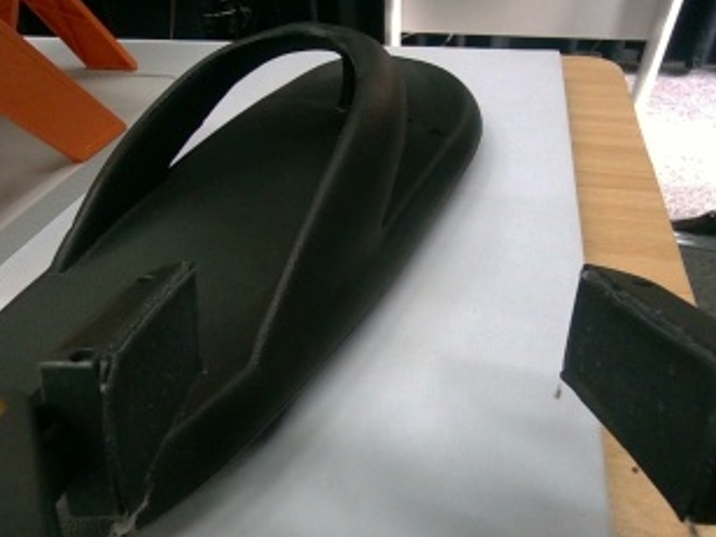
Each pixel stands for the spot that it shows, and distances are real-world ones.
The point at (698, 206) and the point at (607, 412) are 1364 millimetres apart.
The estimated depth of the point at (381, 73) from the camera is 186 millimetres.
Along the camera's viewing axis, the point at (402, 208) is 173 millimetres out.
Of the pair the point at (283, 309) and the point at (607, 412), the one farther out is the point at (283, 309).
